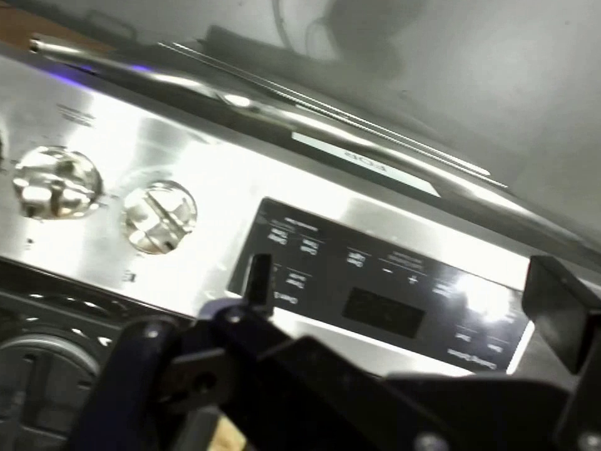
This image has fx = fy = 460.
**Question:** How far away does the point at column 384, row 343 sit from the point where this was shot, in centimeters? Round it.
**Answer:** Roughly 38 cm

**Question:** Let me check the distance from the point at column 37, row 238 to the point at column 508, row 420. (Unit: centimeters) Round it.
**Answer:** Roughly 33 cm

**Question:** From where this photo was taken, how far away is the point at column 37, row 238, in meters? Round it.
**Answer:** Roughly 0.33 m

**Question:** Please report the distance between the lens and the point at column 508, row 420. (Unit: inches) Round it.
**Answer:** Roughly 3 in

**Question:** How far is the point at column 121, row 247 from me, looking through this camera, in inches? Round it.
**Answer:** Roughly 13 in

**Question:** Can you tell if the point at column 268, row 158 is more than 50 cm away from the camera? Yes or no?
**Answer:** No

